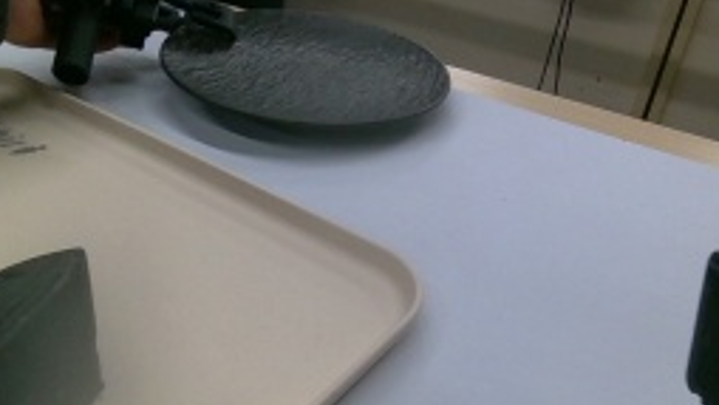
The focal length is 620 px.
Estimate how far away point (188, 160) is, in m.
0.344
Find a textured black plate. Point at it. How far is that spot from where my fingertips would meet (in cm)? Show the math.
Where the fingertips would meet: at (384, 264), depth ~ 11.2 cm
Textured black plate: at (312, 69), depth ~ 48.3 cm
Ahead = object depth - fingertip depth = 48.3 - 11.2 = 37.1 cm
Right of the fingertips ~ -2.7 cm
Down from the fingertips ~ -13.1 cm
Straight-line distance = sqrt(ahead**2 + right**2 + down**2) = sqrt(37.1**2 + (-2.7)**2 + (-13.1)**2) = 39.4 cm
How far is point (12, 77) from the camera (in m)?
0.428
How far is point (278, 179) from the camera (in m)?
0.355
